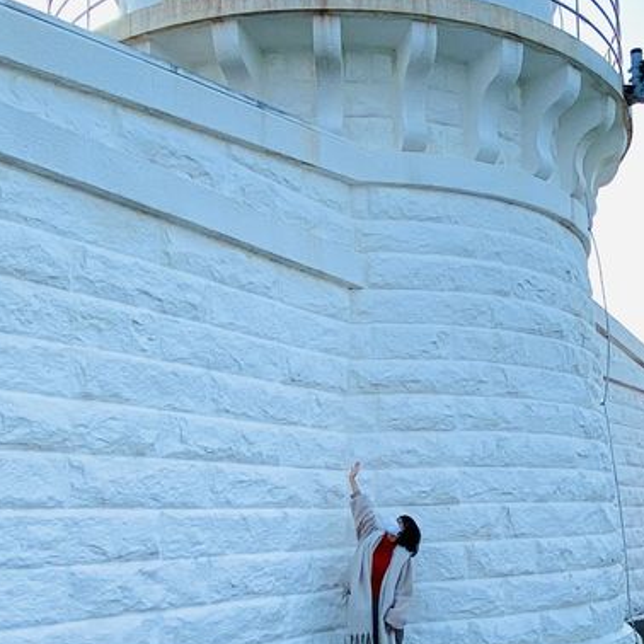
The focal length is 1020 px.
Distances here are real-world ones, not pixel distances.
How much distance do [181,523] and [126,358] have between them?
0.96 metres

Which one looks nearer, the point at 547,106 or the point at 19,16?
the point at 19,16

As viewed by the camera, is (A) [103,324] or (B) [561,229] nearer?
(A) [103,324]

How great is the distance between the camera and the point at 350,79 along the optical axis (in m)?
7.79

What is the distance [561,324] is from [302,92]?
2.78 metres

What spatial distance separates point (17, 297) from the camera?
486cm

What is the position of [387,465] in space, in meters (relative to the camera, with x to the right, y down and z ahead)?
(0.46, 1.01, 7.14)

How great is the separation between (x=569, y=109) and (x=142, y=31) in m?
3.60

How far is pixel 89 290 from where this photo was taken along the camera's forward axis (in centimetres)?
525

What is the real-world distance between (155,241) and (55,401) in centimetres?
117

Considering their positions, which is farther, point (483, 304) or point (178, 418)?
point (483, 304)

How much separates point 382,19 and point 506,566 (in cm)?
408

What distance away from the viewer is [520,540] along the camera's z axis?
749cm

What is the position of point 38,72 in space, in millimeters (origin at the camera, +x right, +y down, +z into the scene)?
(-1417, -1247, 5177)

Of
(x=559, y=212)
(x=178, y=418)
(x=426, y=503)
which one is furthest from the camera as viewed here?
(x=559, y=212)

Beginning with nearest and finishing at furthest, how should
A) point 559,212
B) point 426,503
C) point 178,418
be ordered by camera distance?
point 178,418, point 426,503, point 559,212

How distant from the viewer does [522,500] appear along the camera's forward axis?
7573 millimetres

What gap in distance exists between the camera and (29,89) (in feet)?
16.9

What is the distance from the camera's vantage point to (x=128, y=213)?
5.56 metres

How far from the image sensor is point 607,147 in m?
9.43

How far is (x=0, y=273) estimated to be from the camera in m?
4.80

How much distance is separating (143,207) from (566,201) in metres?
4.31

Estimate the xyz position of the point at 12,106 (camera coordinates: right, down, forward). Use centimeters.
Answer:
(-148, -103, 497)
